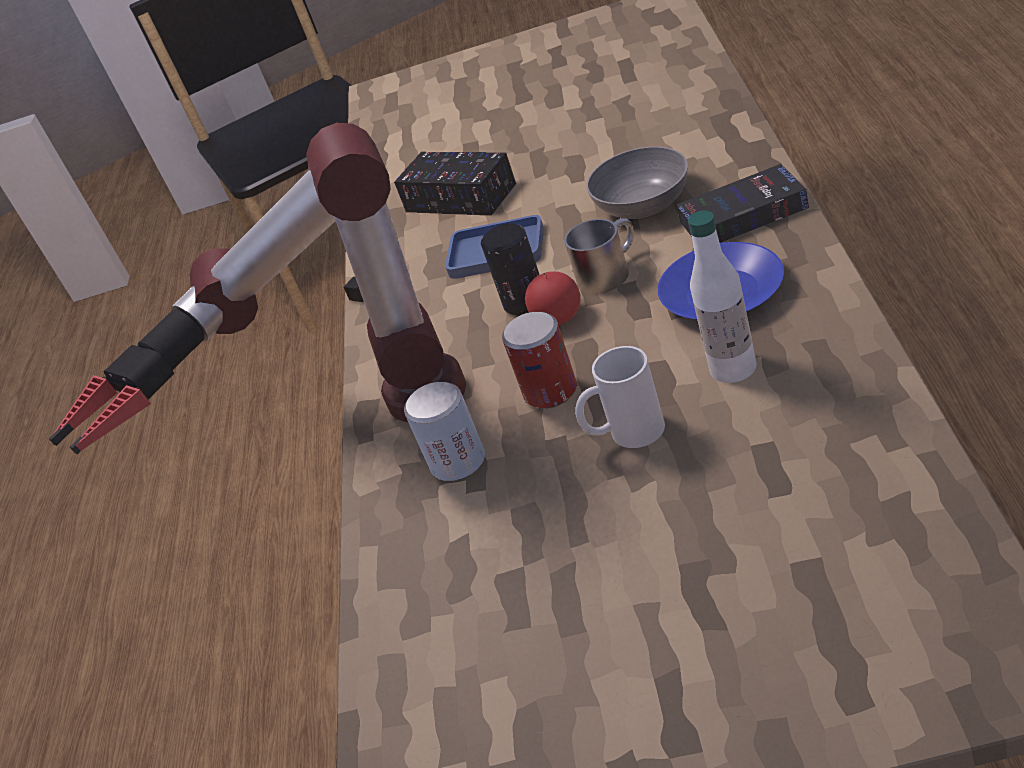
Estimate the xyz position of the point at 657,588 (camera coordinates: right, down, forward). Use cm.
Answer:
(15.7, 22.1, 131.1)

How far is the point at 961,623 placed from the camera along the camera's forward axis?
117.4cm

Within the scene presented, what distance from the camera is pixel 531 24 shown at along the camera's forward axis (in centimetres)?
439.5

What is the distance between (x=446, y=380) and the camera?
64.47 inches

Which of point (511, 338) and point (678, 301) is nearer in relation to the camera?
point (511, 338)

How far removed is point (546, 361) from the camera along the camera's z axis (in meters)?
1.538

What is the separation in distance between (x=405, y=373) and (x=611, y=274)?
1.136 ft

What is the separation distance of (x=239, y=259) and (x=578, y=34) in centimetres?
111.2

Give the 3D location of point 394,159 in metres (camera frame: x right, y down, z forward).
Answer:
(-0.218, -0.417, 2.253)

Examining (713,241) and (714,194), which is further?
(714,194)

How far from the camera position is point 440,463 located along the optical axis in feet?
4.956

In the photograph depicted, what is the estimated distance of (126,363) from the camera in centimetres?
161.6

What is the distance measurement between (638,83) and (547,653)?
1.259 meters

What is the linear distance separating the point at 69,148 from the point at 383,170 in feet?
11.118

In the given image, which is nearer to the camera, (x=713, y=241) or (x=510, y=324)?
(x=713, y=241)

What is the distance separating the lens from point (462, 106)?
2.342 metres

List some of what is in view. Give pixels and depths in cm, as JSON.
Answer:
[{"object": "mug", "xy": [624, 398], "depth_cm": 143.5}, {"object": "can", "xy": [539, 359], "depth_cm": 153.3}]

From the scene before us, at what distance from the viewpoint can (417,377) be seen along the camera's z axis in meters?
1.602
